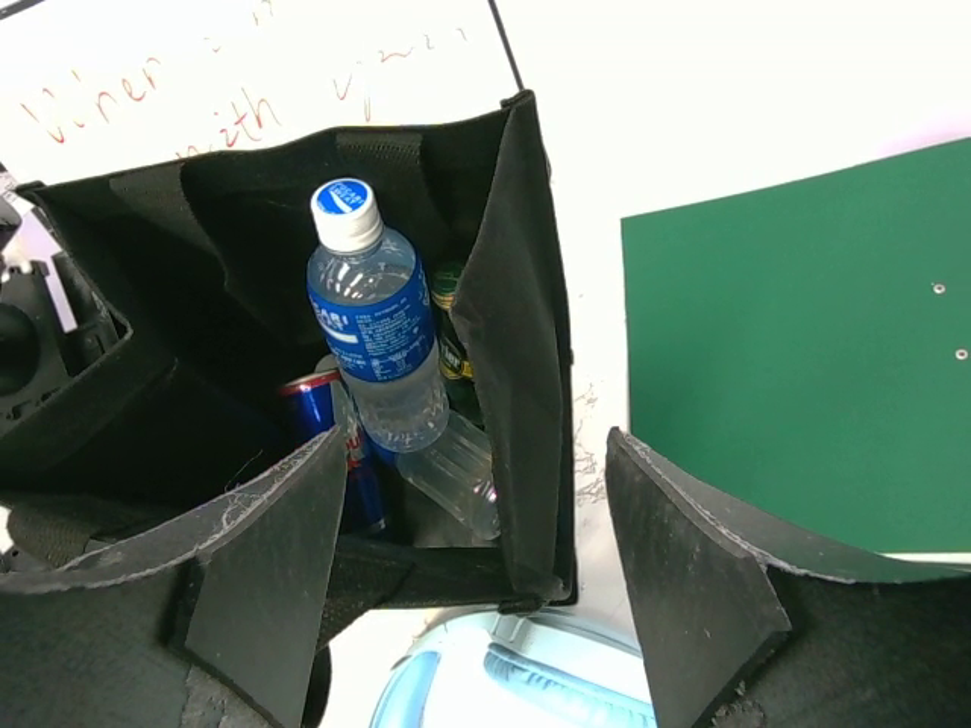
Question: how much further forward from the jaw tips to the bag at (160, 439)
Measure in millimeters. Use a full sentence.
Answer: The forward distance from the fingertips along the gripper's pointing direction to the bag at (160, 439) is 85 mm.

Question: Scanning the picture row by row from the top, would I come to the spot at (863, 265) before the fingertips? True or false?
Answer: True.

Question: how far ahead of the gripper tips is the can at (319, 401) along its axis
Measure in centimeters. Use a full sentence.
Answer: Counting only the direction the gripper points, the can at (319, 401) is ahead of the jaw tips by 17.8 cm.

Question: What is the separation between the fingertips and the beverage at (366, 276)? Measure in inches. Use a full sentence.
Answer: From the fingertips, the distance to the beverage at (366, 276) comes to 6.8 in.

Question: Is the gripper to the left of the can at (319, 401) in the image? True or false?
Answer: false

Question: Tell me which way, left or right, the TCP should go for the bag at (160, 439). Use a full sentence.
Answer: Relative to my fingers, the bag at (160, 439) is on my left.

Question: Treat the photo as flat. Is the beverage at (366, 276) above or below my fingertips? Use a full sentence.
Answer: In the photo, the beverage at (366, 276) is above the fingertips.

